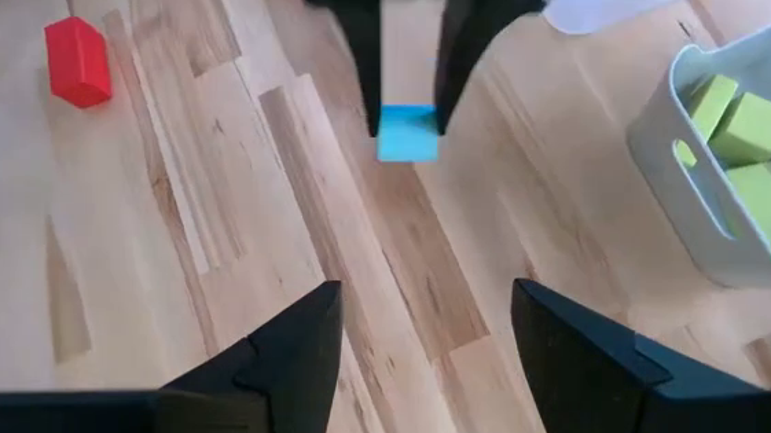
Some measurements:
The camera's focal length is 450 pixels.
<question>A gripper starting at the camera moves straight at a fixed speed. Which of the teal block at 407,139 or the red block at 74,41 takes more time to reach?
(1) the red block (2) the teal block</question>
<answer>1</answer>
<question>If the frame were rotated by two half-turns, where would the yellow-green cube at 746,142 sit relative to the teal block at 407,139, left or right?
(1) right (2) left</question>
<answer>1</answer>
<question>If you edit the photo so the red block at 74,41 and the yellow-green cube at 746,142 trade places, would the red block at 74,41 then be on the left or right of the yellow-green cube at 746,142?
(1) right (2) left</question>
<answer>1</answer>
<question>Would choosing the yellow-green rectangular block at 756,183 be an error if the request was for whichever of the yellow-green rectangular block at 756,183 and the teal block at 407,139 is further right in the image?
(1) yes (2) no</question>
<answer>2</answer>
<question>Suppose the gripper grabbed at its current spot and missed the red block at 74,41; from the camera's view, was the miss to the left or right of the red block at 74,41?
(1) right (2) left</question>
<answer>1</answer>
